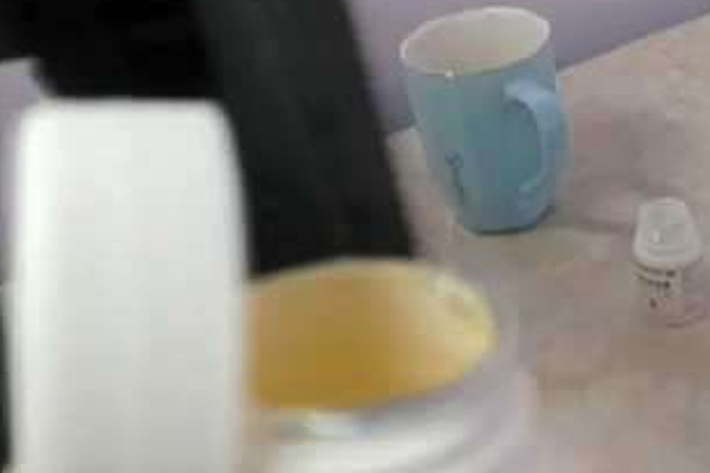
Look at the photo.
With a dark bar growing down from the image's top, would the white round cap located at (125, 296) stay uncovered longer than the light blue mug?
yes
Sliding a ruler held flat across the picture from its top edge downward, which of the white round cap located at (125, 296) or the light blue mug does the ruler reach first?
the light blue mug
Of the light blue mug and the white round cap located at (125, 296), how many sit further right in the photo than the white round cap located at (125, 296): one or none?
one
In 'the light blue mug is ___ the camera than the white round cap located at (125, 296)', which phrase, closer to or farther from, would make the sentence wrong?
closer to
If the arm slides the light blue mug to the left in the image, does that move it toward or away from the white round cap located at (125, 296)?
toward
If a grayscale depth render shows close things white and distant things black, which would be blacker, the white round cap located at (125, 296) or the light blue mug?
the light blue mug
